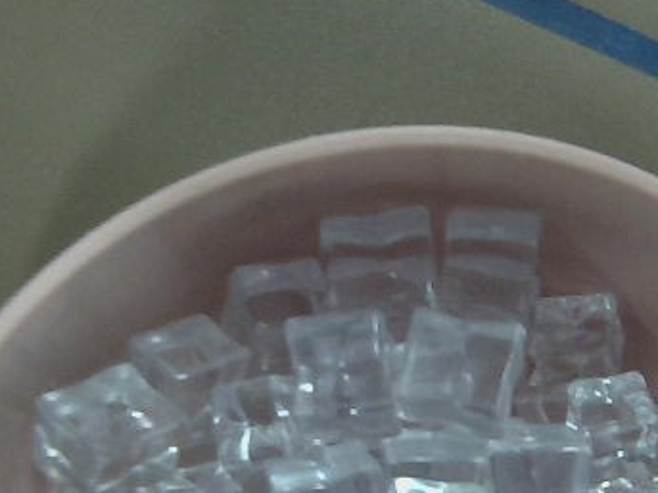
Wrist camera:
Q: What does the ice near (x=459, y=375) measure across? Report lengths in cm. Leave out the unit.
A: 2.5
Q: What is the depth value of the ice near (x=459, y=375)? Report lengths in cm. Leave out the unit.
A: 19.1
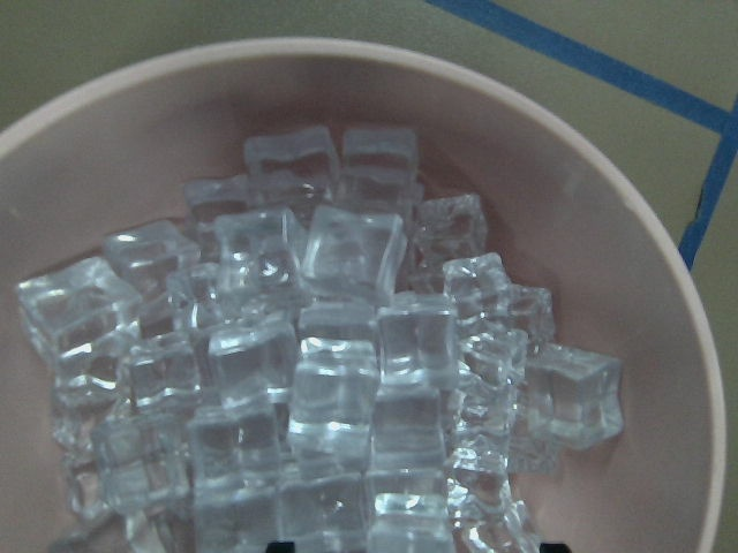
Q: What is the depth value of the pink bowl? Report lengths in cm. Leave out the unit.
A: 12.4
